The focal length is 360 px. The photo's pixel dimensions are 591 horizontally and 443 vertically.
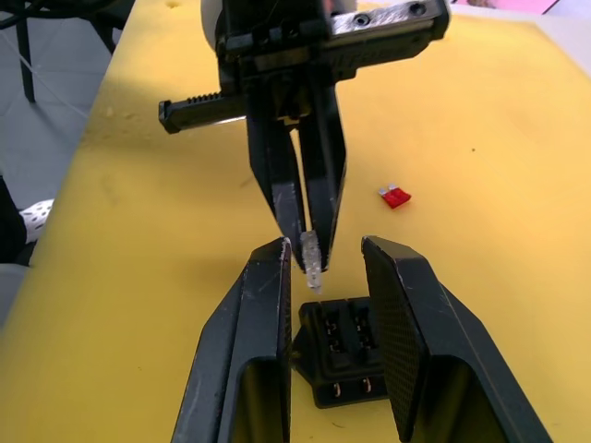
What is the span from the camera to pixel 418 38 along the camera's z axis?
13.0 centimetres

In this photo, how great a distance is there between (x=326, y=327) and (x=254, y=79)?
0.115 metres

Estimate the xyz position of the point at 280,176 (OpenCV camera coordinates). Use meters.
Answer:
(-0.006, -0.016, 0.138)

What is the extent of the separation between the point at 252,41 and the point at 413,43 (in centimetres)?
5.9

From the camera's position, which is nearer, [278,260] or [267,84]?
[278,260]

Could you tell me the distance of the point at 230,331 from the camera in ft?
0.214

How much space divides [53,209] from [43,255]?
3.2cm

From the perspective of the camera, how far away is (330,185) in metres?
0.136

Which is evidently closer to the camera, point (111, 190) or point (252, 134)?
point (252, 134)

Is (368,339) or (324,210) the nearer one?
(324,210)

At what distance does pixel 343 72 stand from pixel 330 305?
10.6 centimetres

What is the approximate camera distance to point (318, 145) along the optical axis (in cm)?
13.9

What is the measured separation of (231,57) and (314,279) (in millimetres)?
90

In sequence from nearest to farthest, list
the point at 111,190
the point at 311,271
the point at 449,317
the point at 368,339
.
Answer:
the point at 449,317, the point at 311,271, the point at 368,339, the point at 111,190

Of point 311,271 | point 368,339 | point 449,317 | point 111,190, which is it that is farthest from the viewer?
point 111,190

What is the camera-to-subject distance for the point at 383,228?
9.43 inches

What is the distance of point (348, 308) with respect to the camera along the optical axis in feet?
0.582

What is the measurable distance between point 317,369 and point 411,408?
10.8 centimetres

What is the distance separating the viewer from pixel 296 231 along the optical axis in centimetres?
13.3

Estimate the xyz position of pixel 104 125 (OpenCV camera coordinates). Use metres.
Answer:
(-0.140, -0.069, 0.262)

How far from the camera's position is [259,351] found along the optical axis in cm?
6.1

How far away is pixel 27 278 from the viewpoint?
0.188 m

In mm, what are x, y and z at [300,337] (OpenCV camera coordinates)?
(2, 59, 182)
